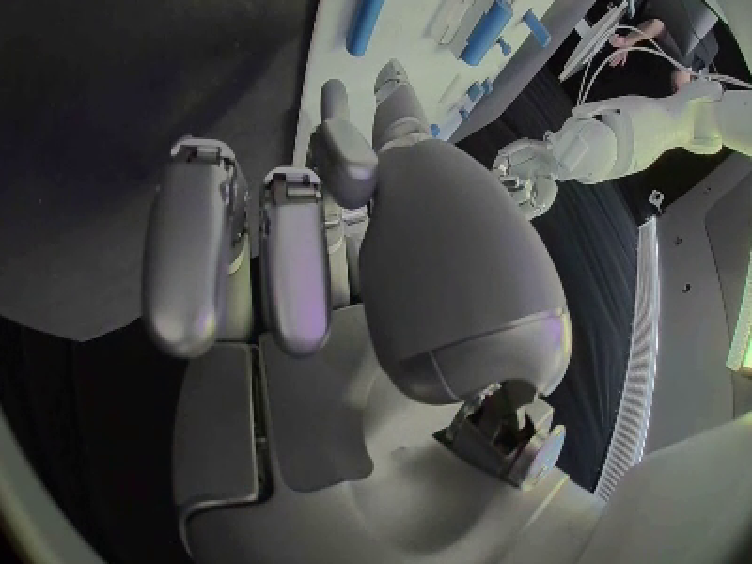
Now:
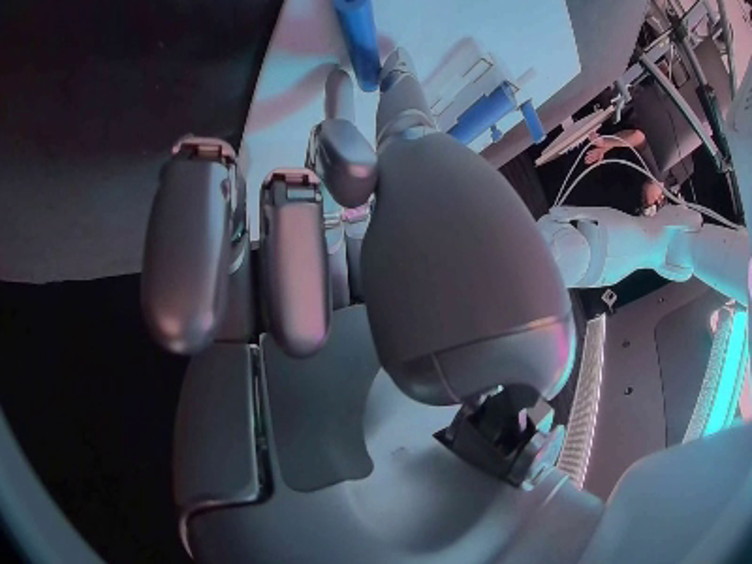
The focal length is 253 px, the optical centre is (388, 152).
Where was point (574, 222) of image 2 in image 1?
[597, 116]
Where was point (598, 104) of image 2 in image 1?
[611, 2]
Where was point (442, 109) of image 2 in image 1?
[452, 36]
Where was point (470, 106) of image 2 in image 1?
[475, 26]
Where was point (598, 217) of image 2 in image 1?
[620, 105]
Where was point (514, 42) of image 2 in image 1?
out of view
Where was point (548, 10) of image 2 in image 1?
out of view
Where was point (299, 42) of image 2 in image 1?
[335, 12]
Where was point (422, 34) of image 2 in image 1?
out of view
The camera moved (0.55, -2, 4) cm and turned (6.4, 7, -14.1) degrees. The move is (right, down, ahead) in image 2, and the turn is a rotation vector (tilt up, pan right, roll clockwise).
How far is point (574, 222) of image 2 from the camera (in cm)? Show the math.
In image 1: (597, 116)
Lens distortion: too large to triangulate
Estimated depth ≈ 34.8 cm
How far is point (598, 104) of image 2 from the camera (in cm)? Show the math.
In image 1: (611, 2)
Lens distortion: too large to triangulate
Estimated depth ≈ 128.3 cm
